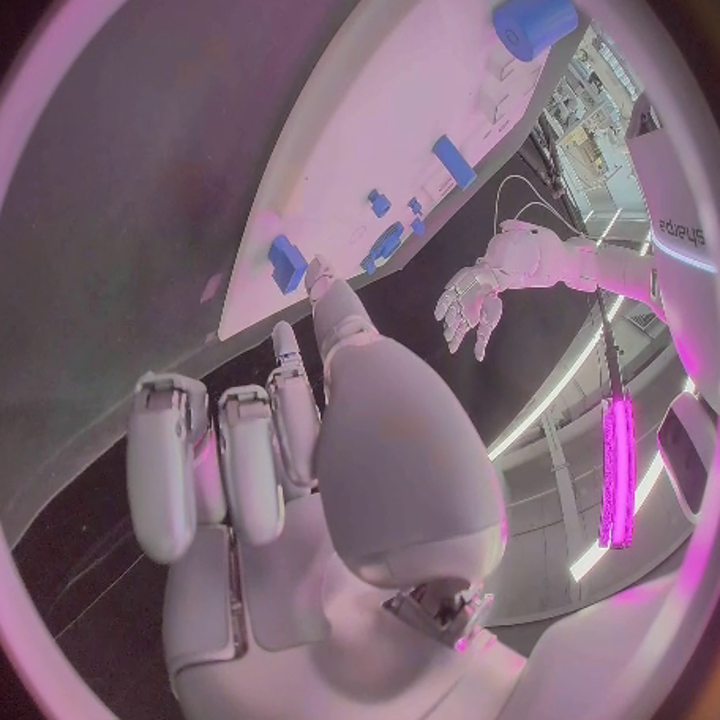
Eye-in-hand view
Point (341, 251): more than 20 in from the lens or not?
No
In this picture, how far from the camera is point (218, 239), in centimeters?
The camera is 9.2 cm from point (218, 239).
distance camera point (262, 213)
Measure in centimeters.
About 9.7 cm from the camera.
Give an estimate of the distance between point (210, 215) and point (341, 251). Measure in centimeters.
Approximately 16.7 cm.
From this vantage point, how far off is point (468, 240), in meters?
The camera is 0.747 m from point (468, 240).
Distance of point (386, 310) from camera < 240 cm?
Yes
